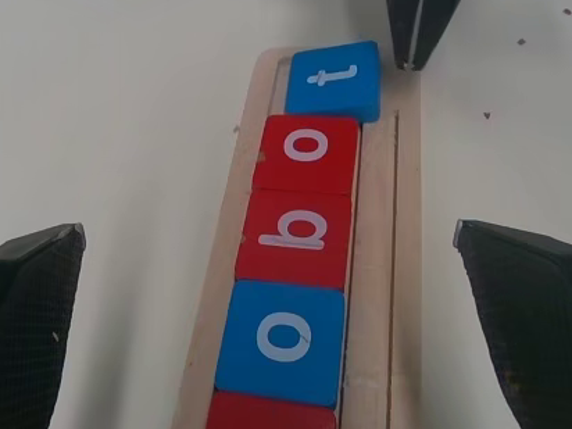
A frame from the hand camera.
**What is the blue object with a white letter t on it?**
It is a blue letter block.

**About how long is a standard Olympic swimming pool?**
An Olympic swimming pool is 50 metres long.

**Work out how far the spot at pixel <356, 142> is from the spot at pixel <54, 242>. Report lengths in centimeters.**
9.3 cm.

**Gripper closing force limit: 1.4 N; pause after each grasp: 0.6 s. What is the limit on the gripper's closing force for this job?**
1.4 N

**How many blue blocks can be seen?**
Two blue blocks

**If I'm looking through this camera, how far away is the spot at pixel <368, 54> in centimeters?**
17.2 cm.

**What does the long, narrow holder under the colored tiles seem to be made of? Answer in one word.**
Wood

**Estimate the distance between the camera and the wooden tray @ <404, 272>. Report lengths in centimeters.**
14.3 cm.

